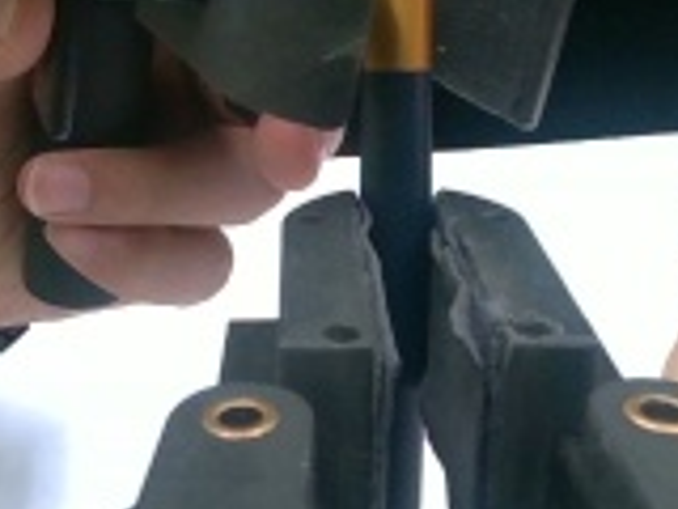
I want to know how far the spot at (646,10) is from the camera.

Looks like 1117 mm.

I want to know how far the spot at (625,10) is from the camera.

Looks like 1105 mm.

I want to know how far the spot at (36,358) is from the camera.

Looks like 343 mm.

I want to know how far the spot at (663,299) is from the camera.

Looks like 399 mm.

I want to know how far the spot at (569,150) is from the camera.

Looks like 558 mm.

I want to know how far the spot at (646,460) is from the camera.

Looks like 63 mm.

